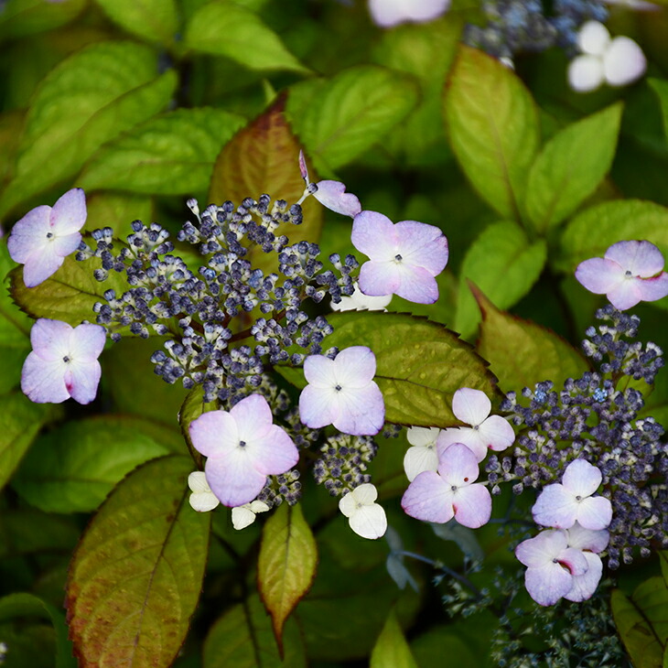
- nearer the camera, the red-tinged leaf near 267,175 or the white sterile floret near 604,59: The red-tinged leaf
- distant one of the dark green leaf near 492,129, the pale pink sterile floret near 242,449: The dark green leaf
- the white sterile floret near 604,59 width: 20 mm
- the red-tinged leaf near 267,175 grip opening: 35 mm
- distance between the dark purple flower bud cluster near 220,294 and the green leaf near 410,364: 49 mm
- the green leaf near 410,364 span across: 26 mm
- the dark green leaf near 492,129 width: 28 mm
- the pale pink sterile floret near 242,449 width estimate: 25 mm
